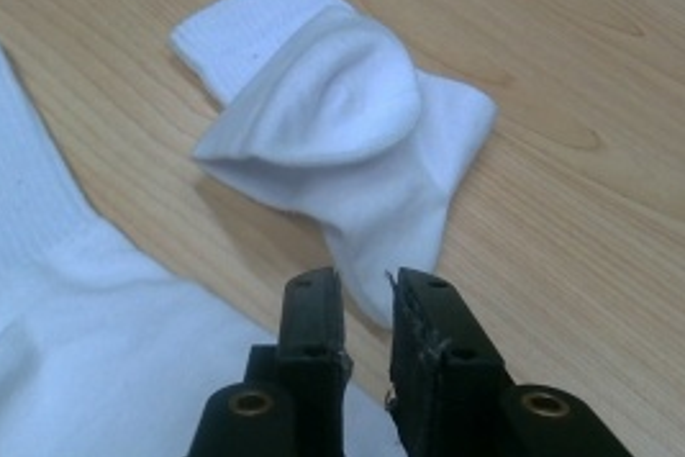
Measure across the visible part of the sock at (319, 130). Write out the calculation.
Physical size: about 7.2 cm
Edge pixels: (261, 202), (393, 39)
Size in pixels = sqrt((393 - 261)^2 + (202 - 39)^2) = 210 px
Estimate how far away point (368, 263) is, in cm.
17.1
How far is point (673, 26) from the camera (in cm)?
23.5
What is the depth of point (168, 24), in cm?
22.5
